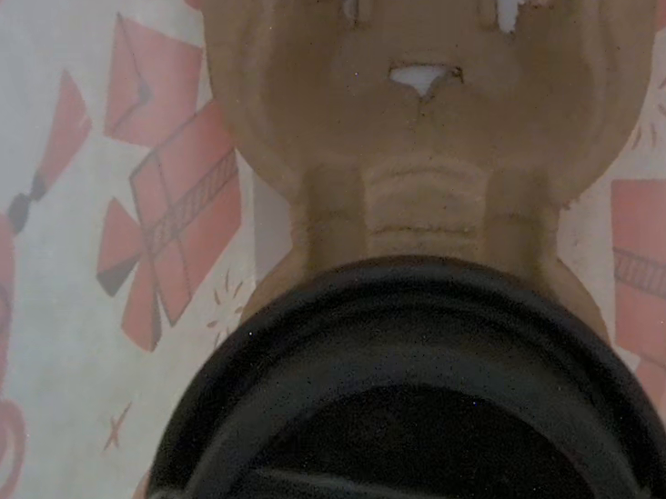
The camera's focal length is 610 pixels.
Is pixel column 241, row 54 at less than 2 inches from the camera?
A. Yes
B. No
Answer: B.
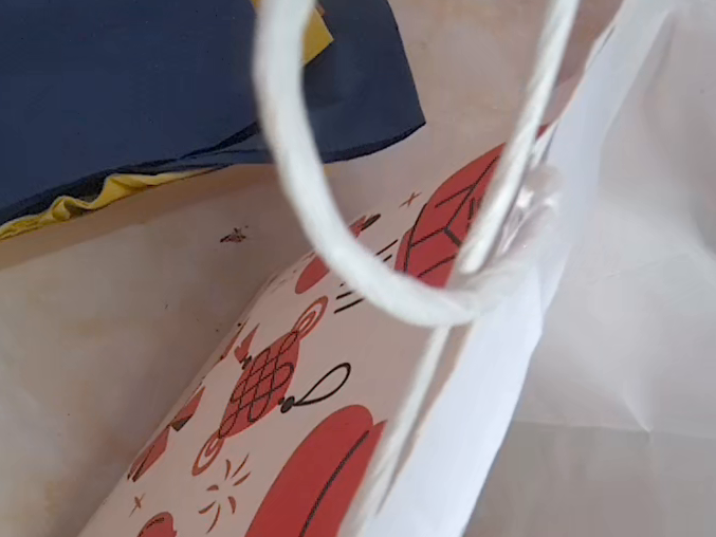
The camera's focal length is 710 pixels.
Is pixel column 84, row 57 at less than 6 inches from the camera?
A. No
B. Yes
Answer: A.
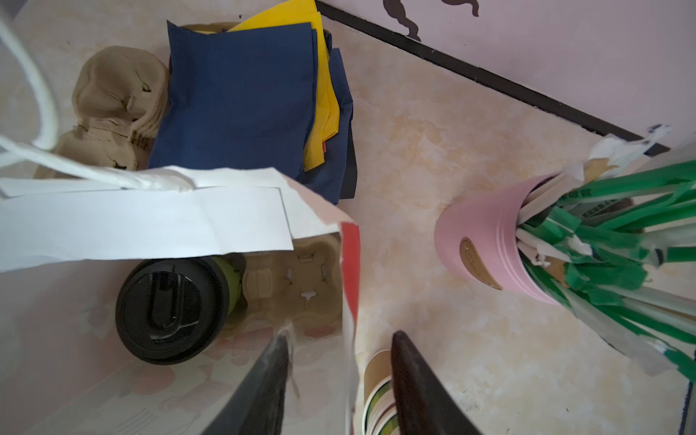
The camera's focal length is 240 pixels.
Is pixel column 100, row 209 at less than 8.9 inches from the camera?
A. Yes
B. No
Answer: A.
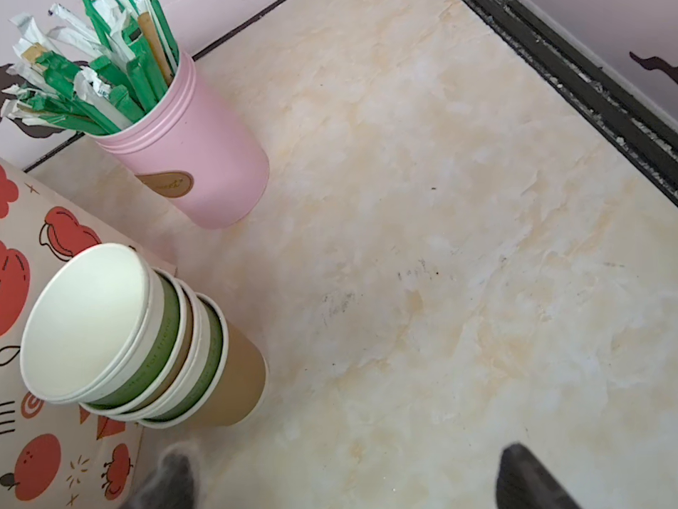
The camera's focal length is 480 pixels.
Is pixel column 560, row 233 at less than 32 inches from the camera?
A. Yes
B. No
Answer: A.
